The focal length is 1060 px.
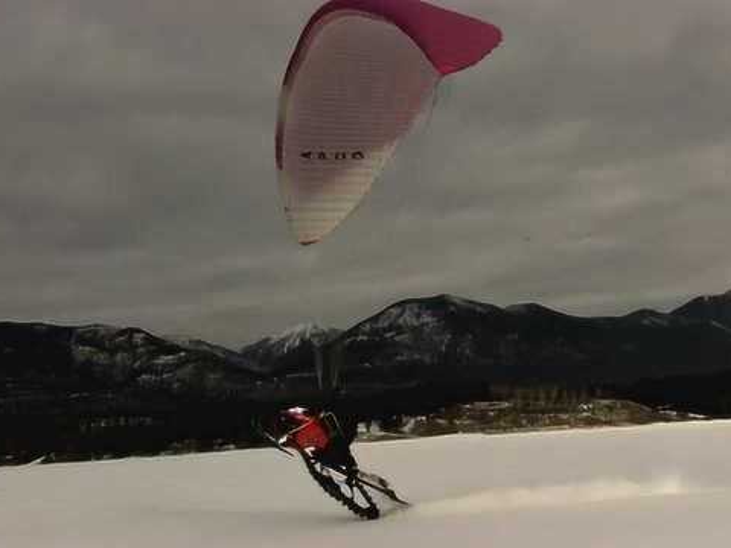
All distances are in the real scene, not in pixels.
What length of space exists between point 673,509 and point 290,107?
12.5m

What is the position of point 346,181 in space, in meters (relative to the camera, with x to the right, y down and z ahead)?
(-0.41, -1.96, 22.67)

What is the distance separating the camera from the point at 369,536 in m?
20.8

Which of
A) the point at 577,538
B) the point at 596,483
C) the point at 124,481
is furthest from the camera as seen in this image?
the point at 124,481

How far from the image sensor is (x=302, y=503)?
33666 mm

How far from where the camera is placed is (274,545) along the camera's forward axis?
2110 centimetres

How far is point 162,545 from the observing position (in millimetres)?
22687

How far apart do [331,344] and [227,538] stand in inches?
236

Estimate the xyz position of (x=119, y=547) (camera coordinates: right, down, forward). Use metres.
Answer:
(-5.36, 5.96, 23.01)

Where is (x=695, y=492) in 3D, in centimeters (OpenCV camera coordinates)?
(896, 594, 2934)

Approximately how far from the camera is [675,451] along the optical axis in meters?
58.3

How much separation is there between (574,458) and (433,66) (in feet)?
122

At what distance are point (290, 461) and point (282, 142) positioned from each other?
56374 mm

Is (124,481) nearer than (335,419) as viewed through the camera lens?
No

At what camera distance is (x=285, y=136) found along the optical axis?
2310cm

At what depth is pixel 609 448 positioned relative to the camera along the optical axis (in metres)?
68.2

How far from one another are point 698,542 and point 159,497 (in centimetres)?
2839

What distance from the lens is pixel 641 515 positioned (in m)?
23.4

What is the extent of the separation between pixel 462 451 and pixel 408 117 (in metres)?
55.3

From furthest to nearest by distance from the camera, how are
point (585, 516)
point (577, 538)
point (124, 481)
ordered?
1. point (124, 481)
2. point (585, 516)
3. point (577, 538)

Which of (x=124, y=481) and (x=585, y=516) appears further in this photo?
(x=124, y=481)

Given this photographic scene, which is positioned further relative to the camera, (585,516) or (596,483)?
(596,483)

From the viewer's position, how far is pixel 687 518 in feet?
73.1
